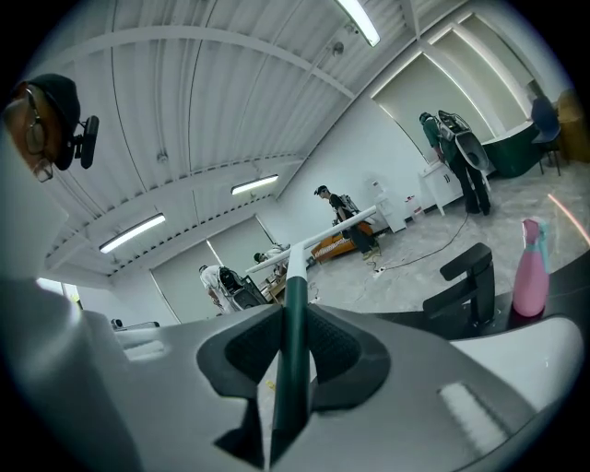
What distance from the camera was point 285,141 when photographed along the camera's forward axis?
2574mm

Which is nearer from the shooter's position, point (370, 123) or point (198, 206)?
point (370, 123)

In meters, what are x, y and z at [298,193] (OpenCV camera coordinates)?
(0.108, -1.340, 4.195)

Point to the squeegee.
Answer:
[297, 289]

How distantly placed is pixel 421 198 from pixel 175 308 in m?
6.016

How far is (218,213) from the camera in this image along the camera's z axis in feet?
11.590

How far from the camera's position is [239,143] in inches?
75.10

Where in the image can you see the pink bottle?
(529, 268)

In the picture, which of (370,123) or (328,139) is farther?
(328,139)

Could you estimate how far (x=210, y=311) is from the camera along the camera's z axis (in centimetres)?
301.6

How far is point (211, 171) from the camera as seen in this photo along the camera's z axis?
201.1 centimetres

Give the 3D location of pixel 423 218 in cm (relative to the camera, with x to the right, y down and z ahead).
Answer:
(246.4, -35.2, 209.3)

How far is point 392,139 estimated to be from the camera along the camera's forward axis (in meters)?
2.047

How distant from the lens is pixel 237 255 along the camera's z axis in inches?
151.68

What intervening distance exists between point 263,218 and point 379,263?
11.716 ft

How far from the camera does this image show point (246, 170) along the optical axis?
2.406 m

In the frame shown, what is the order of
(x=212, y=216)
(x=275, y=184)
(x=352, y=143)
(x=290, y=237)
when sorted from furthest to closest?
(x=290, y=237)
(x=275, y=184)
(x=212, y=216)
(x=352, y=143)

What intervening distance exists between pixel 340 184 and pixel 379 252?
184.5 centimetres

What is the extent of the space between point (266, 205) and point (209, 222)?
1.946 metres
